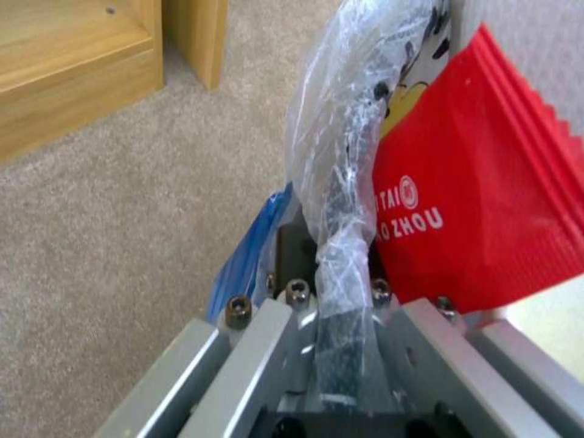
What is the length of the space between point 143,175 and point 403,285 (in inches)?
19.37

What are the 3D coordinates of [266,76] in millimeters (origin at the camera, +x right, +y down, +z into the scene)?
(-61, -258, 714)

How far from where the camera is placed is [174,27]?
2.021ft

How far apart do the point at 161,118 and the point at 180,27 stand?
16.0 centimetres

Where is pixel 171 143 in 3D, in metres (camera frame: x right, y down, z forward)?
(-0.220, -0.106, 0.547)

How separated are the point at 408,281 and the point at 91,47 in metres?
0.546

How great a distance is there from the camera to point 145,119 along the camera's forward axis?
0.548 m

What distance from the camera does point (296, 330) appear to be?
9.2cm

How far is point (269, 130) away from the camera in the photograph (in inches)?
25.50

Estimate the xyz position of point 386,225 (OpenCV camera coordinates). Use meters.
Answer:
(0.034, 0.002, 0.109)

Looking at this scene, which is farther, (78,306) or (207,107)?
(207,107)

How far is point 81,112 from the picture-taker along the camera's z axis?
48.1 centimetres

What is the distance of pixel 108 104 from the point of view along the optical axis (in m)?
0.514

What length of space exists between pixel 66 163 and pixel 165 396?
1.719 feet

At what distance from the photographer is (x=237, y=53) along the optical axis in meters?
0.712

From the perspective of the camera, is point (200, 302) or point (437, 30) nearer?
point (437, 30)

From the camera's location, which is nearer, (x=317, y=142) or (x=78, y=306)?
(x=317, y=142)

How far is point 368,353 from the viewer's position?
0.094m

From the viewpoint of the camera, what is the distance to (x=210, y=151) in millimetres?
569

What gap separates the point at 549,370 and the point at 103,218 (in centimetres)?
51.5

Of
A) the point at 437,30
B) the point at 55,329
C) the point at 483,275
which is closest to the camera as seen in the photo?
the point at 483,275

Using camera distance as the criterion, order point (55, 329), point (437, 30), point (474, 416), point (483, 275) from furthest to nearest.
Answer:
1. point (55, 329)
2. point (437, 30)
3. point (483, 275)
4. point (474, 416)

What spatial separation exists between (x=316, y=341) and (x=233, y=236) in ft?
1.406
